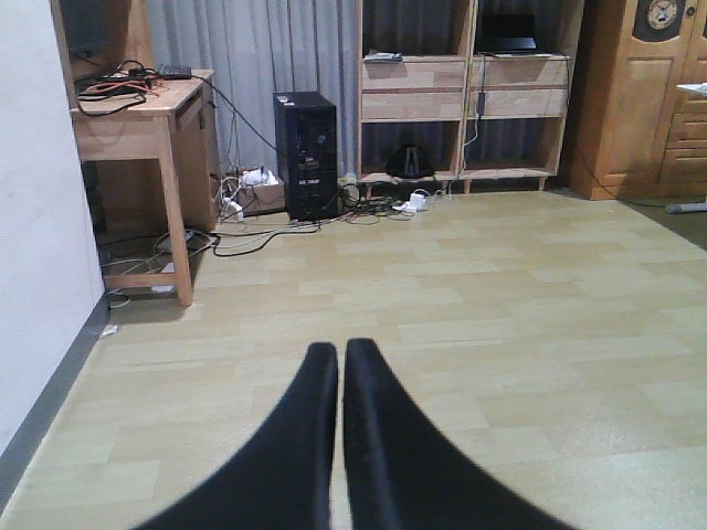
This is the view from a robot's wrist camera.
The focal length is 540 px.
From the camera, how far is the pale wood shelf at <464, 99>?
2.72 m
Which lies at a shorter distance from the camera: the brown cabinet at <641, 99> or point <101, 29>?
point <101, 29>
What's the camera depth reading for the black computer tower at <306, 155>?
2.48 m
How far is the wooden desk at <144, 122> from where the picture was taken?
1.84 m
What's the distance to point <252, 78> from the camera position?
3.33 m
